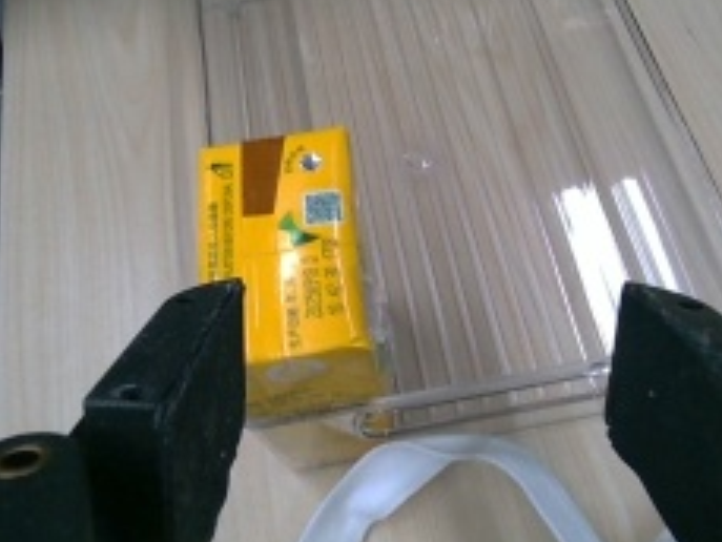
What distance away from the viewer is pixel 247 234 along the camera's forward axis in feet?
0.559

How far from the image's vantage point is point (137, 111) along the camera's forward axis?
0.340m

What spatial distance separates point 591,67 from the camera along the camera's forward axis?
1.090 feet

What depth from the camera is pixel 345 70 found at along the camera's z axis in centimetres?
34.3

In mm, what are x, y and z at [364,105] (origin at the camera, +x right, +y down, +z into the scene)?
(2, -80, 332)

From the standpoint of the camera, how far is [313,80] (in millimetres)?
341

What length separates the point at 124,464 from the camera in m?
0.069

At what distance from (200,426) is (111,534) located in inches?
0.56

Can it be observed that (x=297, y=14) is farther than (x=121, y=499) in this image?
Yes

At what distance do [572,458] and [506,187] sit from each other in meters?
0.120

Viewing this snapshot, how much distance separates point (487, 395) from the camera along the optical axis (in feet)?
0.866

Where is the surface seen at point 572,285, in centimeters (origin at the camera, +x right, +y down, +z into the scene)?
(8.7, 0.6, 28.2)

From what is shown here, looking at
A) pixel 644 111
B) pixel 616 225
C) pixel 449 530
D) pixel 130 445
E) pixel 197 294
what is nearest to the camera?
pixel 130 445

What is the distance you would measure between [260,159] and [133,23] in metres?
0.234

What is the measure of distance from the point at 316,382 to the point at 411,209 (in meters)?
0.148

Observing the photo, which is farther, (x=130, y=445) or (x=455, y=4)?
(x=455, y=4)

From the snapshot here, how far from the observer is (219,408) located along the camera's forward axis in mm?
86

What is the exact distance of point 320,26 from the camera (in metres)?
0.357

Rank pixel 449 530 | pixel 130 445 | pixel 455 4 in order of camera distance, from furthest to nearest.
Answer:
pixel 455 4
pixel 449 530
pixel 130 445

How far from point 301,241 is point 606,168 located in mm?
190

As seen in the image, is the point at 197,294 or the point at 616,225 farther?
the point at 616,225

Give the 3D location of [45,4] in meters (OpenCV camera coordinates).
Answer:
(-0.175, -0.148, 0.379)

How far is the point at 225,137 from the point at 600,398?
20.4 centimetres
